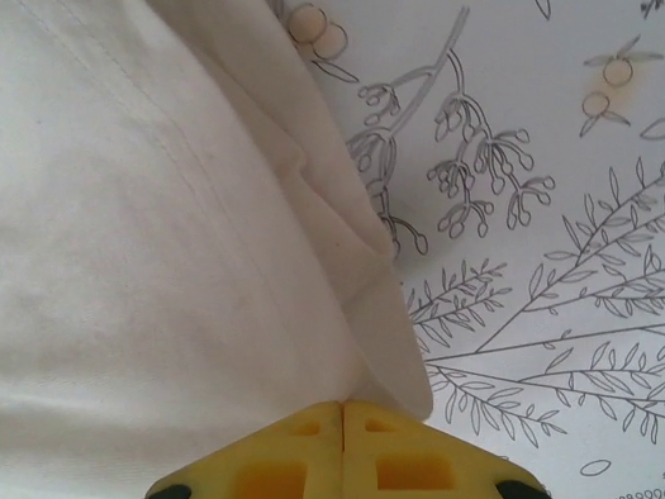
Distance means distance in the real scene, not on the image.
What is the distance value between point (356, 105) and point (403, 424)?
8.4 centimetres

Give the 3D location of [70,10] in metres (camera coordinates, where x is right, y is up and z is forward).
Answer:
(-0.069, 0.063, 0.128)

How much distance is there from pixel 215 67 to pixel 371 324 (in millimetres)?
79

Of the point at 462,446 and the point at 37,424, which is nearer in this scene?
the point at 462,446

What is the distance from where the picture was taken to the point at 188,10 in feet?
0.427

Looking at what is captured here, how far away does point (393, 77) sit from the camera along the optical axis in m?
0.128

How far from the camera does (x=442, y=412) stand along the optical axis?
137 mm

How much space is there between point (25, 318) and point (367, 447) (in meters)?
0.122

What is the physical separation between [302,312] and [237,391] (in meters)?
0.031

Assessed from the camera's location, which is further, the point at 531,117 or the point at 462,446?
the point at 531,117

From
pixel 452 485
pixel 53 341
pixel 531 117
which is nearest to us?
pixel 452 485

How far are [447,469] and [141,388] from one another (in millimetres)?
99

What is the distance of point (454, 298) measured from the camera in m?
0.133

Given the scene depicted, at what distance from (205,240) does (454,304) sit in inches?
2.69

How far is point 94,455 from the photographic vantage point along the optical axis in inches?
5.68

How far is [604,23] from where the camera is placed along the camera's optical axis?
0.118m

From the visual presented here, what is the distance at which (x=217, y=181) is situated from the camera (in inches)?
5.00

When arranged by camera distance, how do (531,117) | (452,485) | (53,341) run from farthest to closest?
(53,341) > (531,117) > (452,485)

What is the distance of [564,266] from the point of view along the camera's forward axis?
0.417 feet

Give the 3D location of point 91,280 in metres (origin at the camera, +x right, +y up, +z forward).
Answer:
(-0.068, -0.009, 0.141)

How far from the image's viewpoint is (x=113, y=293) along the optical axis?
0.457ft

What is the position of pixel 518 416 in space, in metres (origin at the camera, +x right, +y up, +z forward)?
(0.050, -0.045, 0.134)

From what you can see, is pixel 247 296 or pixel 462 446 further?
pixel 247 296
